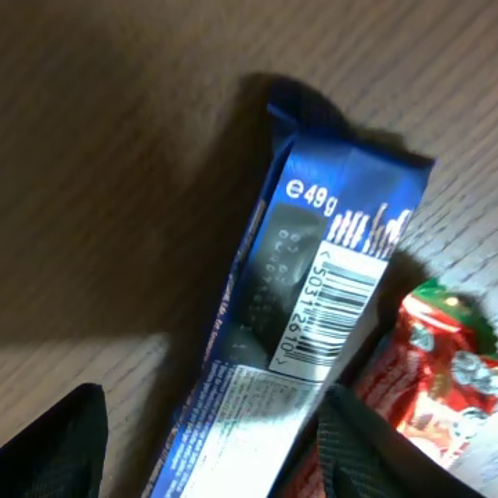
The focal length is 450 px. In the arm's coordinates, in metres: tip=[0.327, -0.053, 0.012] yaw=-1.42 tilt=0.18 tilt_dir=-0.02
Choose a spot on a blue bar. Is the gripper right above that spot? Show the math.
Blue bar: pixel (309, 299)
Where the gripper would land: (205, 398)
Offset right in the image ≈ 0.022 m
Offset up in the image ≈ 0.023 m
Image right, in the arm's axes = (cos(yaw), sin(yaw)) = (cos(-1.42), sin(-1.42)) = (0.150, -0.989)
Image up, in the arm's axes = (-sin(yaw), cos(yaw)) = (0.989, 0.150)
Move = offset right · image right + offset up · image up = 0.022 · (0.150, -0.989) + 0.023 · (0.989, 0.150) = (0.026, -0.018) m
Target = tip + move = (0.327, -0.053) + (0.026, -0.018) = (0.353, -0.071) m
Distance to move = √(0.026² + (-0.018)²) = 0.032 m
Lined up (within 0.02 m)? 0.032 ≥ 0.02, so no
